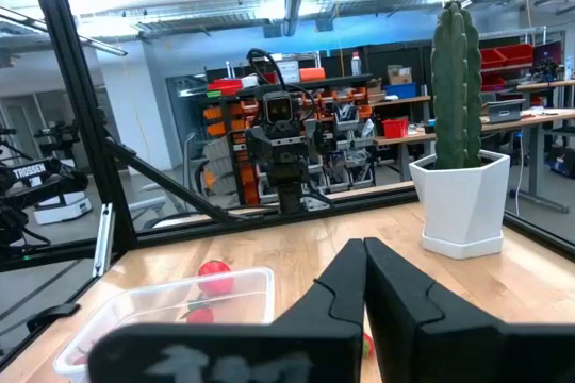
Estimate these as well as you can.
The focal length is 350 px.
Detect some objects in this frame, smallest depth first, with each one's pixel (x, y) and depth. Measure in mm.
clear plastic container: [248, 297], 389 mm
green cactus: [455, 52], 463 mm
white plant pot: [463, 209], 485 mm
orange storage bin: [364, 111], 2257 mm
red plastic bin: [393, 128], 2404 mm
orange storage bin: [212, 112], 2421 mm
clear plastic bottle: [356, 62], 2443 mm
blue storage bin: [404, 90], 3703 mm
red plastic bin: [521, 53], 3710 mm
red plastic bin: [490, 57], 3760 mm
red plastic bin: [494, 82], 3793 mm
cardboard box: [397, 75], 3926 mm

